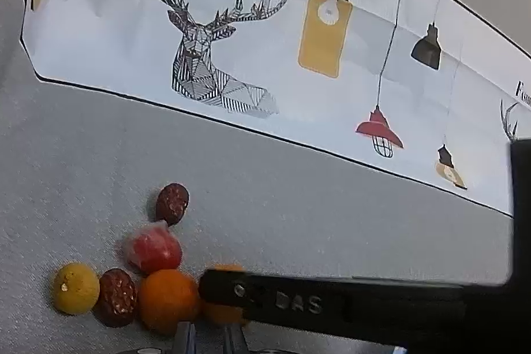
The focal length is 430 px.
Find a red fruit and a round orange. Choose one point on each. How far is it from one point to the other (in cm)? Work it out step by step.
Red fruit: at (151, 250), depth: about 25.6 cm
Round orange: at (170, 300), depth: about 23.5 cm
Offset across the image: about 3.0 cm
Depth offset = 25.6 - 23.5 = 2.1 cm
Total distance = sqrt(offset across the image^2 + depth offset^2) = sqrt(3.0^2 + 2.1^2) = 3.7 cm
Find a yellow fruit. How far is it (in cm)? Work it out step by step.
Pixel: (77, 289)
Edge pixels: (75, 263), (75, 314)
Apparent size = 314 - 263 = 51 px
True size: about 2.8 cm
Depth = focal length * true size / apparent size = 430 * 2.8 / 51 = 23.6 cm
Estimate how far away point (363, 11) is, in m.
0.497
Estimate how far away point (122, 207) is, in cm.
29.8
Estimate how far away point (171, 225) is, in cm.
30.6
